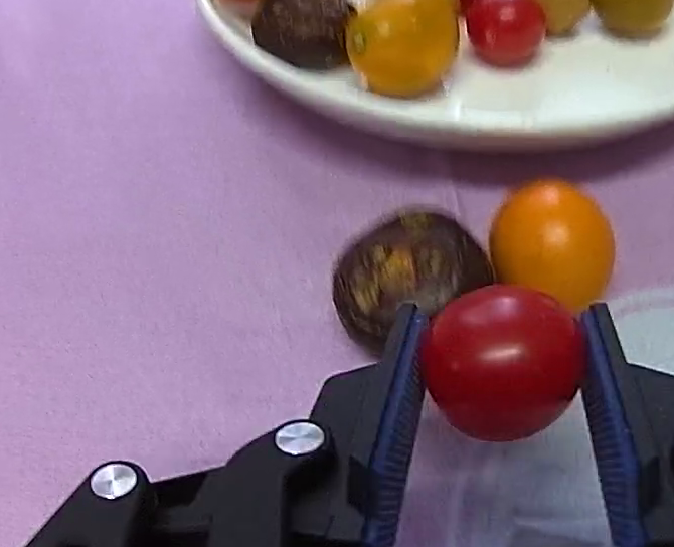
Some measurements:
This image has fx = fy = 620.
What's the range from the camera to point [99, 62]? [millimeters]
approx. 255 millimeters
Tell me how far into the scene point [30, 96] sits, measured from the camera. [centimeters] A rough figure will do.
approx. 25 centimeters
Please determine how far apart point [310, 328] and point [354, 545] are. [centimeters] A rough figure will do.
approx. 11 centimeters
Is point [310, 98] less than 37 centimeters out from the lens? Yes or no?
yes
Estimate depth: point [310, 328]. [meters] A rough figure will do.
approx. 0.18 meters
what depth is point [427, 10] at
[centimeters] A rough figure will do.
approx. 19 centimeters
